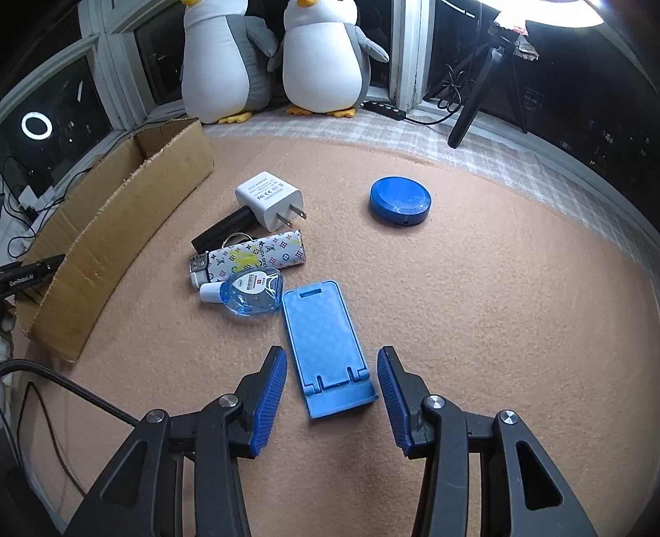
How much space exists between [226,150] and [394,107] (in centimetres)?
26.4

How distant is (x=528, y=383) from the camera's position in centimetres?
11.8

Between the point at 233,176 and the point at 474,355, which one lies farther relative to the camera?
the point at 233,176

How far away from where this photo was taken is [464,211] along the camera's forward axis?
194 mm

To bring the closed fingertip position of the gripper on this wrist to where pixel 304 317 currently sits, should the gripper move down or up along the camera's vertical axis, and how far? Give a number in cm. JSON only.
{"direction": "up", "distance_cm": 1.9}

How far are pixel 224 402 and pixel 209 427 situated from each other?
1.3 centimetres

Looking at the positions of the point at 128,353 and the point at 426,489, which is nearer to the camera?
the point at 426,489

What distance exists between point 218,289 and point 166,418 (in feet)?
0.313

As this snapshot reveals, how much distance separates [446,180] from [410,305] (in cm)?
14.7

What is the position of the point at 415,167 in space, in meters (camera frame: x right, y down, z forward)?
(0.085, -0.120, 0.227)

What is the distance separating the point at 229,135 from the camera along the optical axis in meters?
0.296

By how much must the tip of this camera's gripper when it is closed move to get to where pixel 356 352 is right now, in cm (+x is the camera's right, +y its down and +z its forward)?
(1.2, -0.2, 0.4)

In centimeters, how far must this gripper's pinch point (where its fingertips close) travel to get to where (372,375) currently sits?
2.4

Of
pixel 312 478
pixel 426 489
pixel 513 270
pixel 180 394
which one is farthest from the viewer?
pixel 513 270

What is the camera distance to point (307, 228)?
187 millimetres

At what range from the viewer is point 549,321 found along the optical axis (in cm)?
13.8

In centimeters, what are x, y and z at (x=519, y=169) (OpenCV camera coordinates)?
(24.9, -15.6, 24.3)

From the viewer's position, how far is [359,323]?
0.147 metres

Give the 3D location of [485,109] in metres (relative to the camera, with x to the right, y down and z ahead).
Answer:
(0.260, -0.300, 0.292)

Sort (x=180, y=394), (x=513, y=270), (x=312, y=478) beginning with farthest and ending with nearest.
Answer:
(x=513, y=270) → (x=180, y=394) → (x=312, y=478)

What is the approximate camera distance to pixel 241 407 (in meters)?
0.075

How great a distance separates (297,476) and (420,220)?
0.189 meters

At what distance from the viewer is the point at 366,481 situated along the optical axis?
101mm

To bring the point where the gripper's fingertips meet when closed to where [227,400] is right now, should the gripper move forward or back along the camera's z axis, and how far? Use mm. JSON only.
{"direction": "back", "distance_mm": 53}

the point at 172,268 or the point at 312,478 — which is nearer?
the point at 312,478

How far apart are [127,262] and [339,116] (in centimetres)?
31.8

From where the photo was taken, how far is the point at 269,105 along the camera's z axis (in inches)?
13.64
